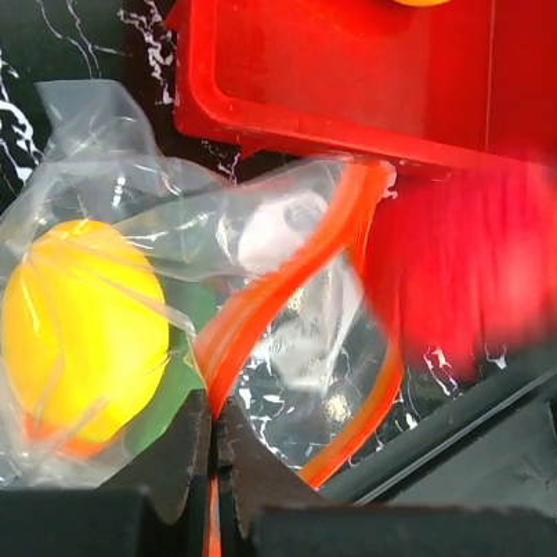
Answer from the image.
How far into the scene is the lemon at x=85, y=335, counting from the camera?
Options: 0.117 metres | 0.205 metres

0.205 metres

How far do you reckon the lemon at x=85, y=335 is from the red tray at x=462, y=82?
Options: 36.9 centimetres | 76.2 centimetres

36.9 centimetres

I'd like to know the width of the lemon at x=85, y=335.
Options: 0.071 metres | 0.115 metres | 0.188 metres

0.071 metres

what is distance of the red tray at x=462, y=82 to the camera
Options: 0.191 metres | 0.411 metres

0.411 metres

